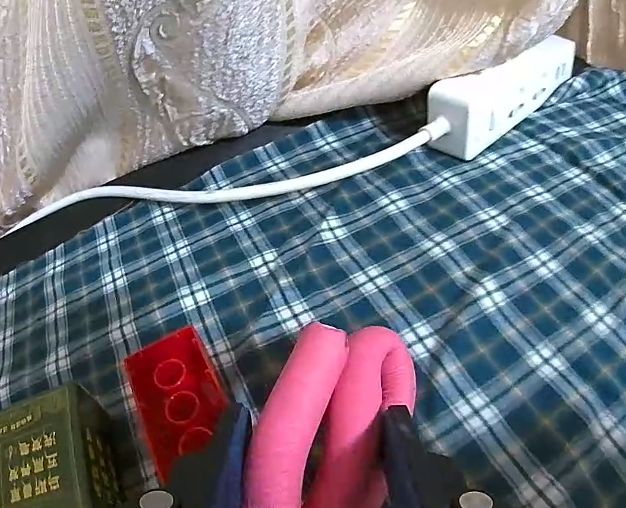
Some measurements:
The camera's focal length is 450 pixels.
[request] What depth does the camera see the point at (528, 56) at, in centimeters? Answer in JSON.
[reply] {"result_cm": 27.4}
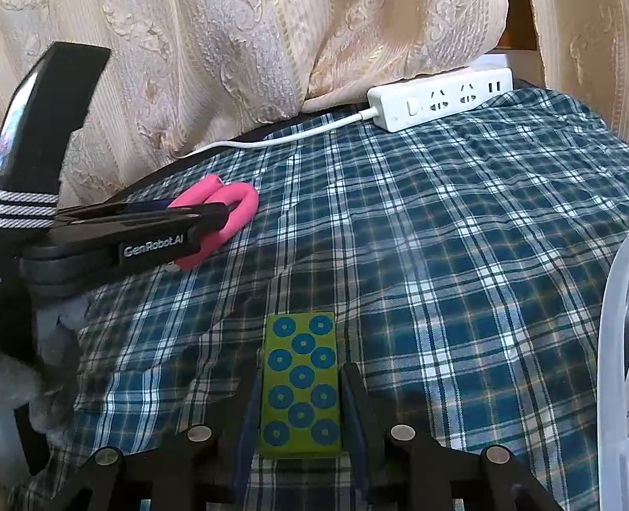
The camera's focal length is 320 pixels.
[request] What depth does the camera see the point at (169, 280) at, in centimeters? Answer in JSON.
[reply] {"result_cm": 22.8}
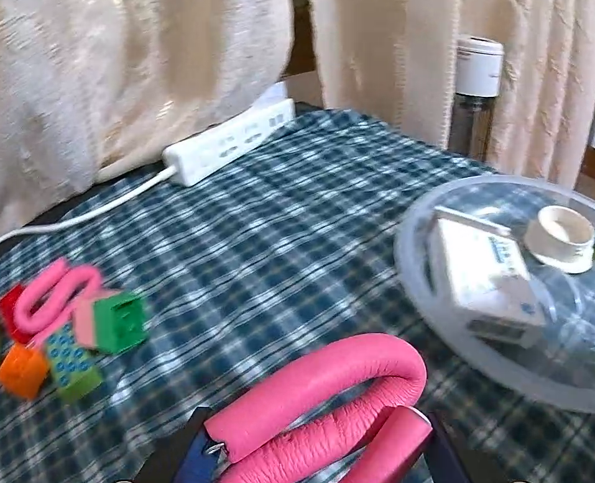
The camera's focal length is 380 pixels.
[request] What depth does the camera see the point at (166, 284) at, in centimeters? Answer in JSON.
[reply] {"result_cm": 27.9}
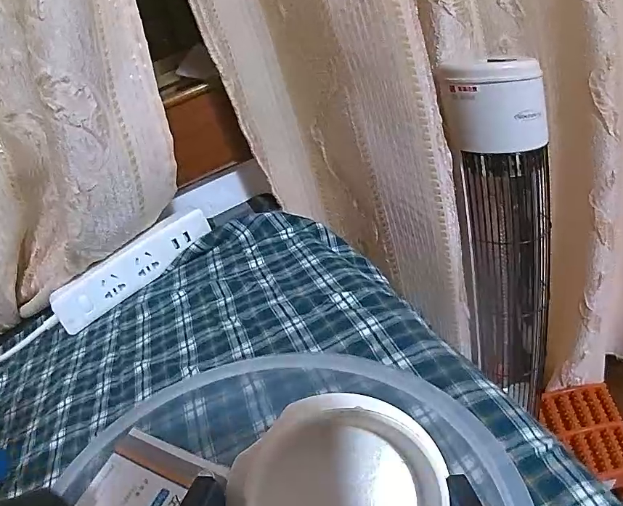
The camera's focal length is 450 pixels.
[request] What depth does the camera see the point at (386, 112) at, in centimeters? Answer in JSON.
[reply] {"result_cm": 42.6}
